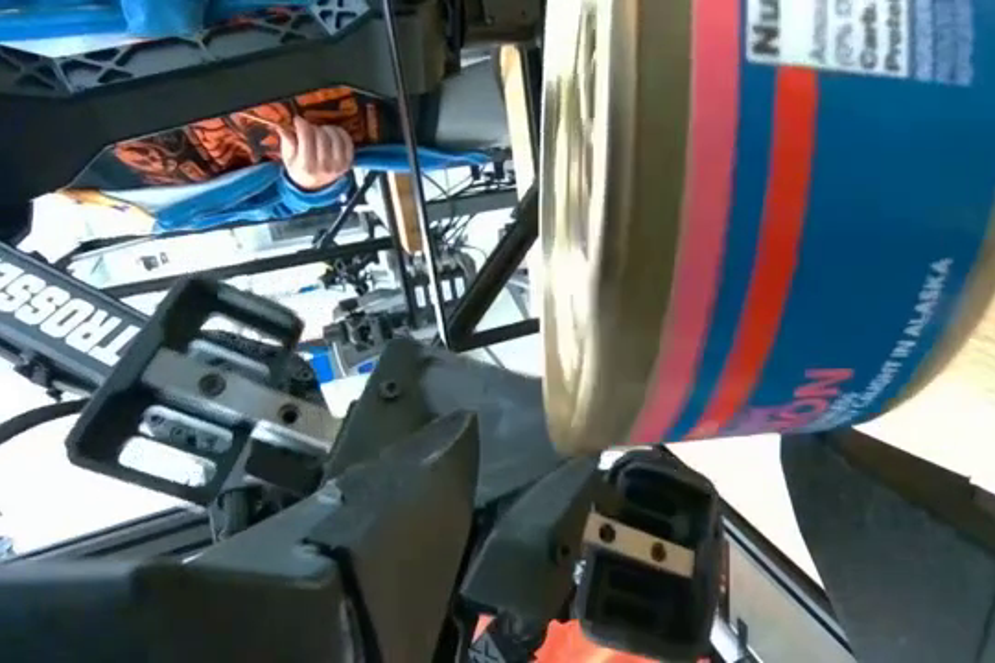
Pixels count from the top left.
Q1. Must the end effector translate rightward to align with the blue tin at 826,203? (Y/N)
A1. Y

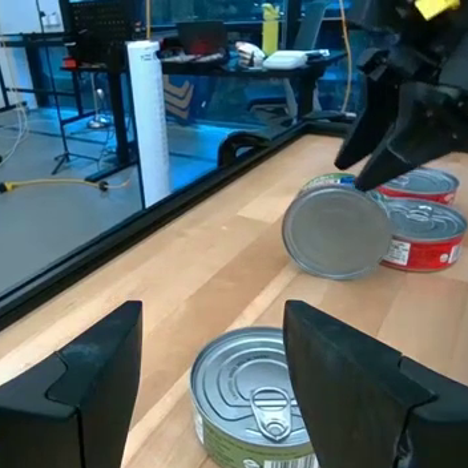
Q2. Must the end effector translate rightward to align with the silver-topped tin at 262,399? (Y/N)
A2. Y

